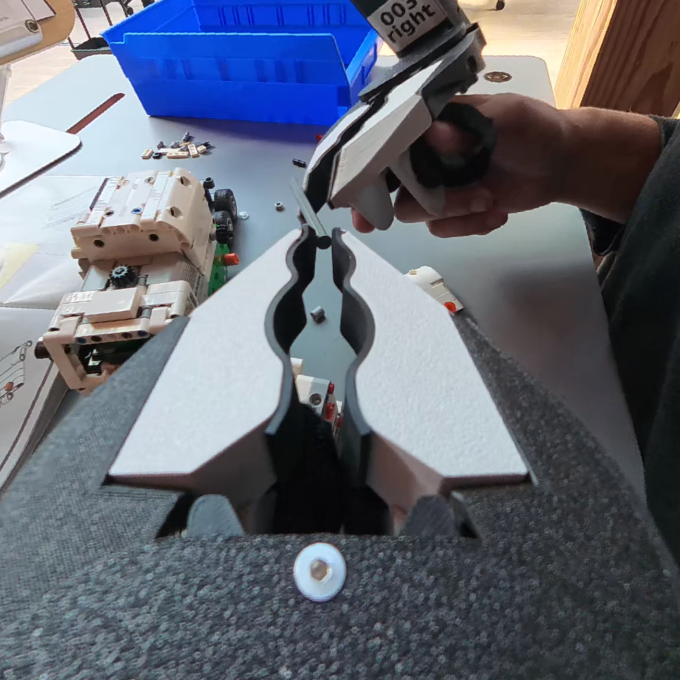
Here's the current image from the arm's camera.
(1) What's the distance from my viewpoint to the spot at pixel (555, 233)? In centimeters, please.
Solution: About 34 cm
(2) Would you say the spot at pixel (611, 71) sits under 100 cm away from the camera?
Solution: Yep
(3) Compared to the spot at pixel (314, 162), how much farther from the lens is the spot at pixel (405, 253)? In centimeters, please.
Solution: About 14 cm
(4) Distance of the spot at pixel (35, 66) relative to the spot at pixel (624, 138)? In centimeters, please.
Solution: About 372 cm
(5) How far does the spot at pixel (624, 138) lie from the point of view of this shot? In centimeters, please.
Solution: About 26 cm
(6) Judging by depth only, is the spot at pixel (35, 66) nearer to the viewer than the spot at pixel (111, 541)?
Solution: Nope
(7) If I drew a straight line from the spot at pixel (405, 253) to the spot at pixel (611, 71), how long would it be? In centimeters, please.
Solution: About 64 cm
